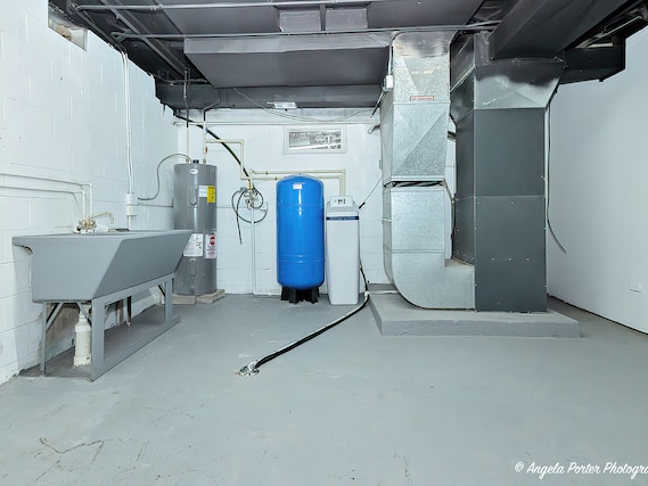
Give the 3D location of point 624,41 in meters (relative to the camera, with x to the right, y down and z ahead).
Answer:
(2.55, -1.72, 3.13)

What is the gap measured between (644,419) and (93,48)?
13.9 ft

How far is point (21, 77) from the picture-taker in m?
2.15

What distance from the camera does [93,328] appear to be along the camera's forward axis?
6.99ft

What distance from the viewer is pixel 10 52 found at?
2.07 metres

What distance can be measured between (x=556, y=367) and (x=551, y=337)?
2.12 ft

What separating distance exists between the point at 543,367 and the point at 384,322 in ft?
3.60

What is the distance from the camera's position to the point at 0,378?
6.67ft

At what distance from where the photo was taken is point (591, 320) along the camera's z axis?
10.9 ft

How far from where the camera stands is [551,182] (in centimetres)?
413

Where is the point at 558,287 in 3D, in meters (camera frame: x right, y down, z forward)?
(2.64, 0.50, 4.13)

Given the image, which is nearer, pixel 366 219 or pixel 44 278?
pixel 44 278

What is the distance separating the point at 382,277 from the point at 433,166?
6.00 ft

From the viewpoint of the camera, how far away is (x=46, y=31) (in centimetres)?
234

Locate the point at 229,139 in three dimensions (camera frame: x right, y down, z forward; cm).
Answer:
(-119, -131, 453)

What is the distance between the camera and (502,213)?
3.04 m

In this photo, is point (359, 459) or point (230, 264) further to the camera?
point (230, 264)

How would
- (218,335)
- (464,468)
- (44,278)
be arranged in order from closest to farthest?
1. (464,468)
2. (44,278)
3. (218,335)

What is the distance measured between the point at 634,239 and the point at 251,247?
12.5 feet

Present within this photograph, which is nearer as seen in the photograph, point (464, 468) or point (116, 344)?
point (464, 468)

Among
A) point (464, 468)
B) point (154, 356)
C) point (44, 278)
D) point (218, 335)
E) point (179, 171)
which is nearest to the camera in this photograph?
point (464, 468)

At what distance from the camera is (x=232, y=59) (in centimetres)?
335

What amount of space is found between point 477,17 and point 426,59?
551 mm
